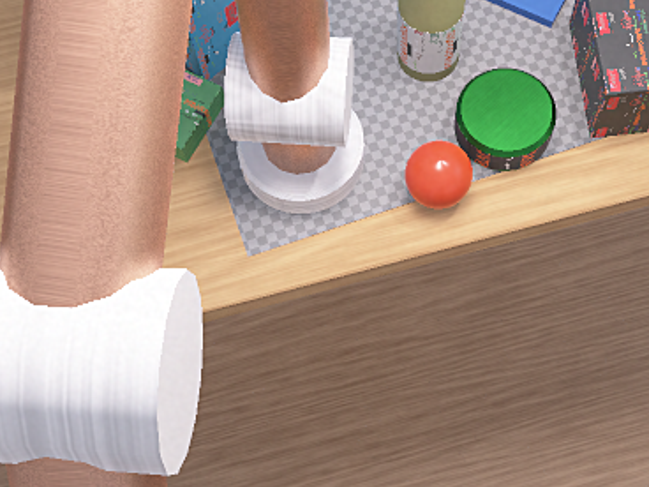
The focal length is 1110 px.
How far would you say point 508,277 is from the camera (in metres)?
1.64

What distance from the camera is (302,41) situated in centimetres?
76.8

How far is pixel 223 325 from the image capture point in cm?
163.5

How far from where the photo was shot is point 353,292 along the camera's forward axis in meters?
1.64

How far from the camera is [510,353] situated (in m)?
1.59

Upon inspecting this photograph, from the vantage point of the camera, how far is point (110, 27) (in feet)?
1.33

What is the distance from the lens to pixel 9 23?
103.9 cm

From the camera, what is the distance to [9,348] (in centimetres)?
40.5
